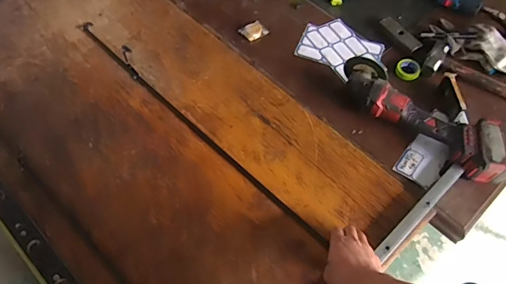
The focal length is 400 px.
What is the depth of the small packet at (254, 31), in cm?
103.4
